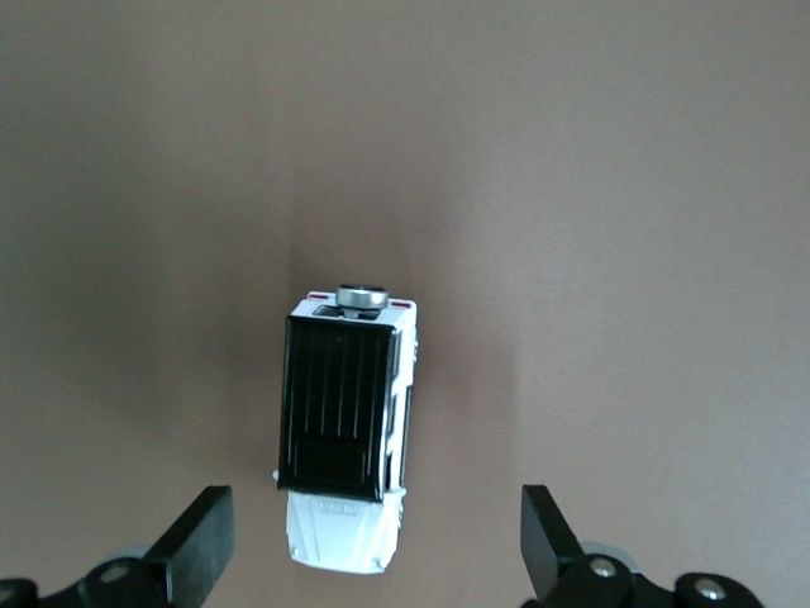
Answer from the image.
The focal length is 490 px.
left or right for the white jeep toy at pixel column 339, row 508 left
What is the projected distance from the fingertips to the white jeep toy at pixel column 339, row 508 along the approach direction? 2.9 centimeters
